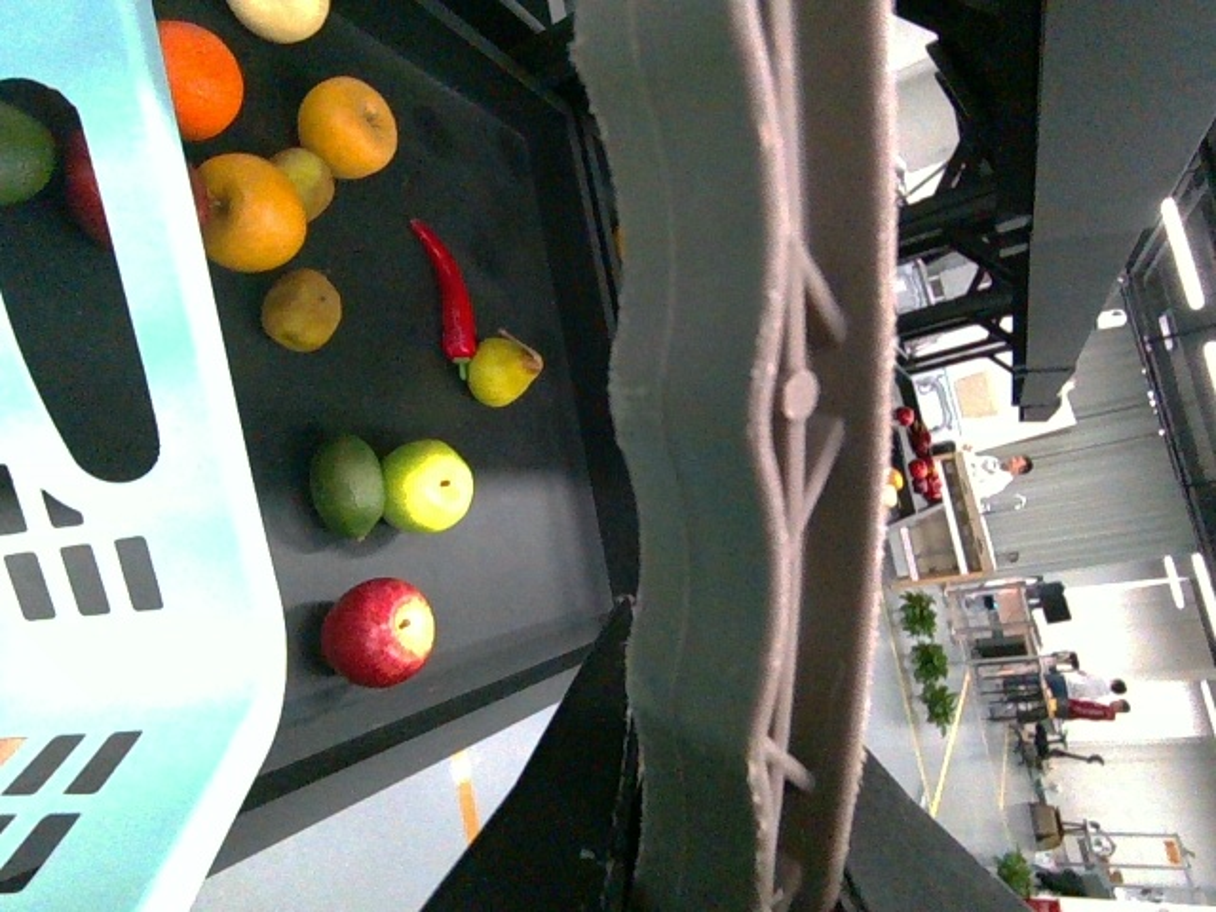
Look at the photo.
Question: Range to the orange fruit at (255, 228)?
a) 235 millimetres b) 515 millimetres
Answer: b

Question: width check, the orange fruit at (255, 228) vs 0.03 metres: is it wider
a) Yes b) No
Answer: a

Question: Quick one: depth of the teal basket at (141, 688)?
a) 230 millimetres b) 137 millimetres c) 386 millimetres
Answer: a

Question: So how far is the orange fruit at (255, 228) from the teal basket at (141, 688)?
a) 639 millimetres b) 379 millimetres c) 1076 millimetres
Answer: b

